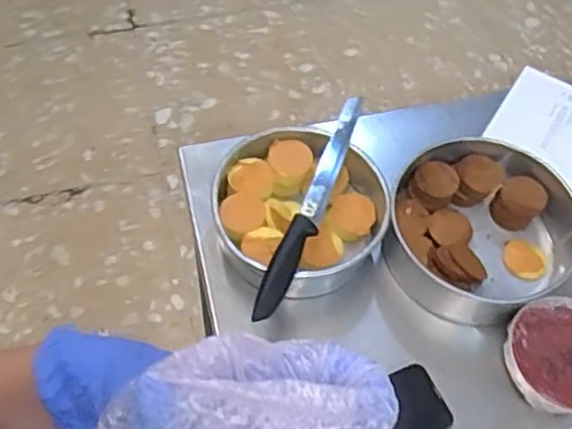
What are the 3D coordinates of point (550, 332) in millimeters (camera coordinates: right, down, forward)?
(264, 118, 700)

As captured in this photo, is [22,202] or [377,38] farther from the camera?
[377,38]

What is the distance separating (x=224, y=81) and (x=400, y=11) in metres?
0.573

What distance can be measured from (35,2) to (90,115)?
45.9 cm

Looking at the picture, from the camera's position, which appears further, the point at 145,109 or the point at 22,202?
the point at 145,109

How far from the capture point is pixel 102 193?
5.434ft

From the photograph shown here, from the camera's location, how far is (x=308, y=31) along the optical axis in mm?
1952

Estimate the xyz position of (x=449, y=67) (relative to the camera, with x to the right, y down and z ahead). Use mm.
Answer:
(443, -397, 1886)

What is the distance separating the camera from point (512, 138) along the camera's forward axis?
0.879 meters

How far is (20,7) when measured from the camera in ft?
6.375

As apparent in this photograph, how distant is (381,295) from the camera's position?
0.783 metres

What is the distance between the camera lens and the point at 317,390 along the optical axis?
25.6 centimetres

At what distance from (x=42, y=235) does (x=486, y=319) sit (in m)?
1.152

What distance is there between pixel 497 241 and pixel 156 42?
1.349m

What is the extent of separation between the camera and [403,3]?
2.042 meters

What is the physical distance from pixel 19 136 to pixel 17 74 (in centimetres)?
23.4

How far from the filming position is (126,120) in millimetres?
1773

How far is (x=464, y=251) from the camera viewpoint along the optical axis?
30.67 inches

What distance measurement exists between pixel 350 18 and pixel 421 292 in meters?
1.362

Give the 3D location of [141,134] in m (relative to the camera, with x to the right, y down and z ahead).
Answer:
(-0.368, -0.204, 1.746)

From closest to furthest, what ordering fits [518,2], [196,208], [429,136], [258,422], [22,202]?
[258,422]
[196,208]
[429,136]
[22,202]
[518,2]

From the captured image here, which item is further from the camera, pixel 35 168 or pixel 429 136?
pixel 35 168

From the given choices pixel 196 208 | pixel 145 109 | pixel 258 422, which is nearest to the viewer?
pixel 258 422
